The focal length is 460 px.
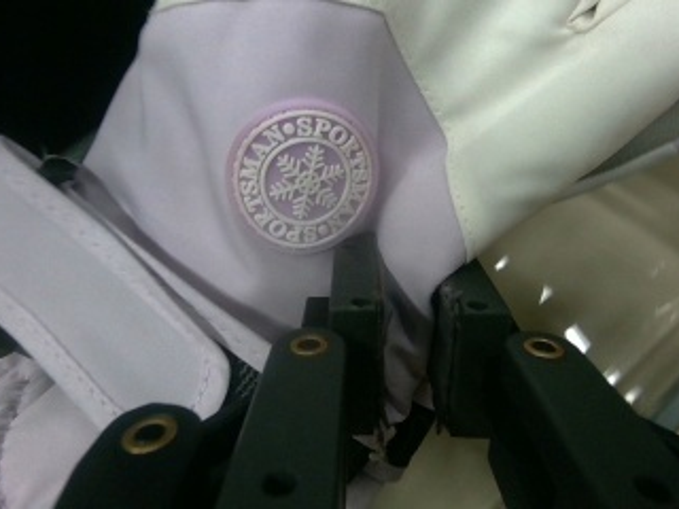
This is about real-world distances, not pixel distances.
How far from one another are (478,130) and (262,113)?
1.56 inches

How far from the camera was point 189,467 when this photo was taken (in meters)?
0.053

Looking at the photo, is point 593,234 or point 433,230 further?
point 593,234

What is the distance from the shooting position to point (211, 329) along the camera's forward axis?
0.087 metres

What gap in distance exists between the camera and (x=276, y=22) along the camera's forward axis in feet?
0.270

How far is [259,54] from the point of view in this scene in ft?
0.275

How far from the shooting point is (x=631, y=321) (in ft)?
0.586

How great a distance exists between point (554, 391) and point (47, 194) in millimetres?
108

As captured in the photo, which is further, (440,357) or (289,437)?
(440,357)

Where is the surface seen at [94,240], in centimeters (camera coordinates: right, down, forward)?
(-4.7, -0.3, 9.0)

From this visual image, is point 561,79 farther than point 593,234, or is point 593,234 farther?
point 593,234

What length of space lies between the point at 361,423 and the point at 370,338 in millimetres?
16

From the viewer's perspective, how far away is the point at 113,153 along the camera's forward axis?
9.5cm

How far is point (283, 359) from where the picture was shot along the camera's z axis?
0.067m

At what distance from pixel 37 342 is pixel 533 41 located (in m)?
0.106

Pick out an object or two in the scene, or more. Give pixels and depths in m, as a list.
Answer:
- round snowflake badge (302, 179): 0.087 m

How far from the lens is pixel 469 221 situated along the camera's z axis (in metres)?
0.085

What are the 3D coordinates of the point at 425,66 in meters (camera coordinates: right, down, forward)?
(0.016, -0.035, 0.084)
